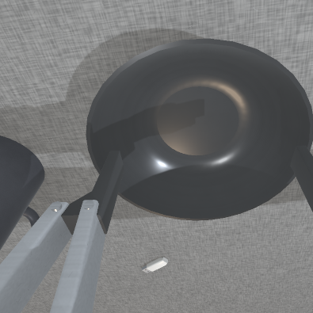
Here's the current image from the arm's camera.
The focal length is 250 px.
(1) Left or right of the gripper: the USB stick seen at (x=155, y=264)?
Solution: left
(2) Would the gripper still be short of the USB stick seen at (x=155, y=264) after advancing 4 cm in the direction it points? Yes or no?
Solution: yes
